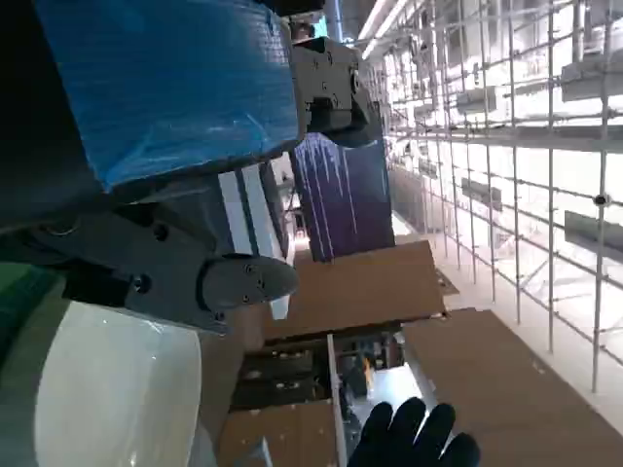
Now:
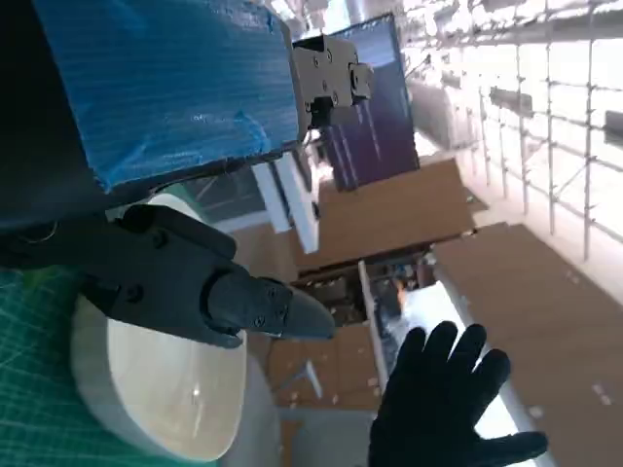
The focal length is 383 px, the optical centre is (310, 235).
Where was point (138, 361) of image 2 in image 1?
[70, 420]
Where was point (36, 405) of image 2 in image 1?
out of view
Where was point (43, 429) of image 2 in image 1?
out of view
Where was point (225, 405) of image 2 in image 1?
out of view
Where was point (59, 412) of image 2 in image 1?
out of view
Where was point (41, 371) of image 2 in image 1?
out of view
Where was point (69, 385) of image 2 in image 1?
out of view
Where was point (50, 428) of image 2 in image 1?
out of view
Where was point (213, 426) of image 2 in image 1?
out of view
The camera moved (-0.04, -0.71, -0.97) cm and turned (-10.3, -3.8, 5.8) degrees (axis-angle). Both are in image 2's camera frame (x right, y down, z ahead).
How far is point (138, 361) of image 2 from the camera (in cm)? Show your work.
In image 1: (70, 420)
Lens distortion: small
With the camera's turn undone = (70, 420) rotated by (10.3, 3.8, -5.8) degrees = (133, 356)
Shift in x = 133 − 138 = -5 px, too small to triangulate
Depth by eye ≈ 34.4 cm
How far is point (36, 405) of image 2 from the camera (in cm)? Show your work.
In image 1: out of view, so can't triangulate
Depth by eye ≈ 23.5 cm
